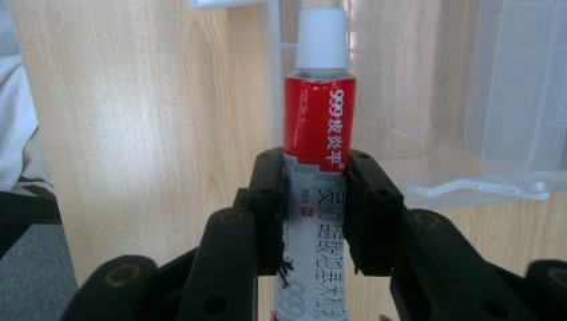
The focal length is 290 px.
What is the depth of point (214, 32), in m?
0.23
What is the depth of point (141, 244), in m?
0.26
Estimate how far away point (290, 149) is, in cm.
9.1
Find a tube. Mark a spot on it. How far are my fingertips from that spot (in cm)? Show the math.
Where the fingertips would meet: pixel (306, 177), depth ≈ 11.2 cm
Tube: pixel (320, 90), depth ≈ 8.3 cm
Ahead = object depth - fingertip depth = 8.3 - 11.2 = -2.9 cm
Right of the fingertips ≈ 0.2 cm
Down from the fingertips ≈ -2.7 cm
Total distance = sqrt(ahead^2 + right^2 + down^2) = sqrt((-2.9)^2 + 0.2^2 + (-2.7)^2) = 4.0 cm
